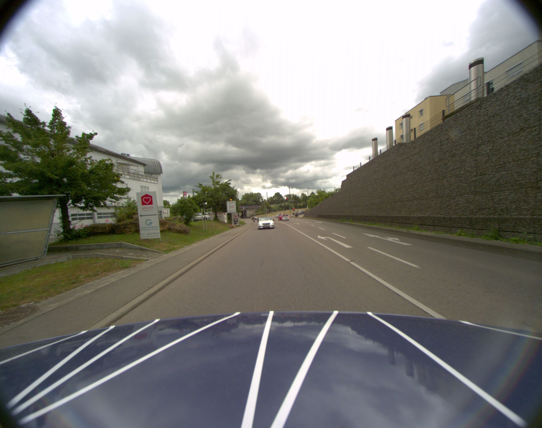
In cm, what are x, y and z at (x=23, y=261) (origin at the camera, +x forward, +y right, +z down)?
(633, -827, 152)

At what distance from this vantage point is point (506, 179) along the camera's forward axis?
6.91m

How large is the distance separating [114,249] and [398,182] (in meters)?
17.3

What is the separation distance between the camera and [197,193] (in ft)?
96.4

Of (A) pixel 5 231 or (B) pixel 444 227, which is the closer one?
(A) pixel 5 231

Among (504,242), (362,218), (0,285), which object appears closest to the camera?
(0,285)

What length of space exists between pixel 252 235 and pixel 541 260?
14.5 meters

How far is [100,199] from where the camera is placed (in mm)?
9605

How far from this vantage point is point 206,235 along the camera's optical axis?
15929 millimetres

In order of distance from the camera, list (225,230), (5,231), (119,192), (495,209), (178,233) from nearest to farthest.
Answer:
(5,231), (495,209), (119,192), (178,233), (225,230)

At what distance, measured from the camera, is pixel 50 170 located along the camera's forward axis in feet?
29.5

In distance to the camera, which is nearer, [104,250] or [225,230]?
[104,250]

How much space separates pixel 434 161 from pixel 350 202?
13504 millimetres

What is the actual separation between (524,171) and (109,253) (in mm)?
15495

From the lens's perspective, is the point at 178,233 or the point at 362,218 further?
the point at 362,218

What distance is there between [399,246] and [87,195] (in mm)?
15106

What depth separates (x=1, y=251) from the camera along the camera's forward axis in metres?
5.88

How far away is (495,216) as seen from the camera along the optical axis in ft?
23.7

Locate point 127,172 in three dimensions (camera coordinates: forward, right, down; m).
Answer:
(32.76, -24.97, -7.53)

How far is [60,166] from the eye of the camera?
8.34 metres

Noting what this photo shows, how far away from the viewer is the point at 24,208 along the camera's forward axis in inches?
254

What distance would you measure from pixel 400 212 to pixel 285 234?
27.8 feet

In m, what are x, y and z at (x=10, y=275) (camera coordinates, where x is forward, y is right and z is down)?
(5.60, -7.70, 1.75)
